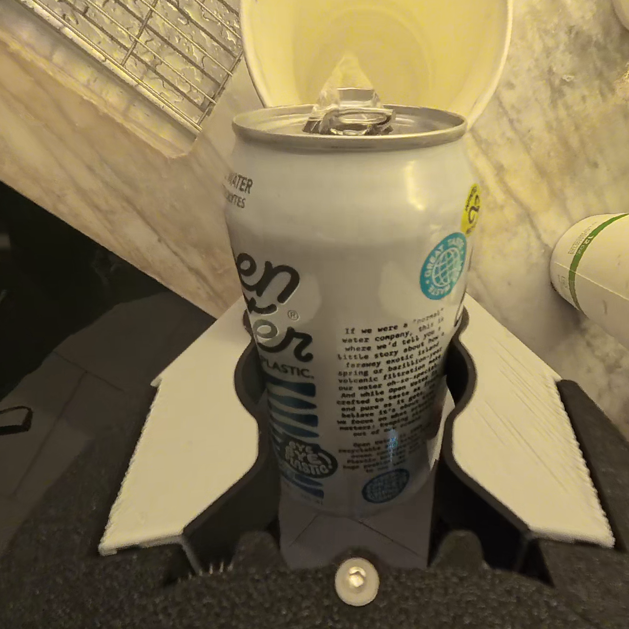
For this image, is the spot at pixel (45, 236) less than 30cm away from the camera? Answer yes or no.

No.

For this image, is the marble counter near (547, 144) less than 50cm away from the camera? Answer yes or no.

Yes.

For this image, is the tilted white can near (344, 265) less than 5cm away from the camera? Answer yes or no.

No.

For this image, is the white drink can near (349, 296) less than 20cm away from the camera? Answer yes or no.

Yes.

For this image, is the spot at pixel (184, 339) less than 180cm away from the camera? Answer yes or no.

Yes.

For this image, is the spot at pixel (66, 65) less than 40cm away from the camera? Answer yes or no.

Yes.

